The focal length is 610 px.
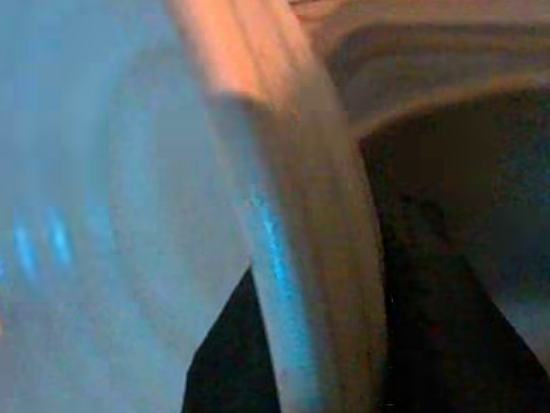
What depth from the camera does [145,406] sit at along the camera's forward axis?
15.2 cm

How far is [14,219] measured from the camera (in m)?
0.17

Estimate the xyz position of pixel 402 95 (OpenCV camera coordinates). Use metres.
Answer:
(0.063, -0.055, 0.291)

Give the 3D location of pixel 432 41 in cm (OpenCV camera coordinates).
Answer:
(8.4, -8.9, 31.3)

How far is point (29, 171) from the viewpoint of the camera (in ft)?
0.52

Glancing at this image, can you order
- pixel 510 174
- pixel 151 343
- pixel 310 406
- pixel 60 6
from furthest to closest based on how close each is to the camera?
1. pixel 510 174
2. pixel 151 343
3. pixel 60 6
4. pixel 310 406

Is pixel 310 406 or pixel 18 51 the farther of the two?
pixel 18 51

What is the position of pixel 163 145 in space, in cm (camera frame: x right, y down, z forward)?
(-2.5, -1.4, 13.3)

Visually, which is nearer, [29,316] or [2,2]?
[2,2]

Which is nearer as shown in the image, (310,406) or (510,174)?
(310,406)

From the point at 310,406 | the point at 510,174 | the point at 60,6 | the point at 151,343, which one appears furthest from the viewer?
the point at 510,174

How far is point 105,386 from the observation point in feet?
0.52

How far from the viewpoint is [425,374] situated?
6.3cm

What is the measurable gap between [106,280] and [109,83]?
54mm

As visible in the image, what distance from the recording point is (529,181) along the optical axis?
0.973ft

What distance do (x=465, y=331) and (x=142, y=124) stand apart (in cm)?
9.2

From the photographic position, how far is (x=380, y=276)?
7.3cm

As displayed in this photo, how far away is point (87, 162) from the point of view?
0.499 ft

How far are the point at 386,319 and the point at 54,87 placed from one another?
4.16 inches

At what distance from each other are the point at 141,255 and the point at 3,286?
0.152ft

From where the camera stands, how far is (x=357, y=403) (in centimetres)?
6.1

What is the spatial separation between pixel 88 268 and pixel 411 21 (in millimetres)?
243
